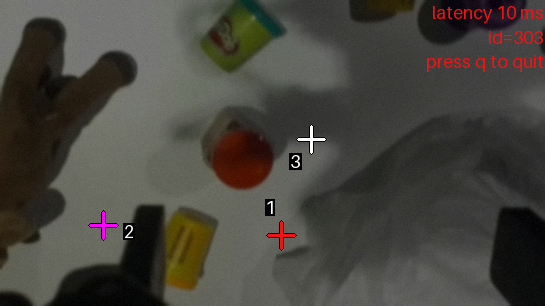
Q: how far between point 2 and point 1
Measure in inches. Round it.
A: 6
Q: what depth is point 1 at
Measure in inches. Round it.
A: 22
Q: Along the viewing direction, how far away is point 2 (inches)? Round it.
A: 21
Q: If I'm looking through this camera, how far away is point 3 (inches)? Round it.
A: 22
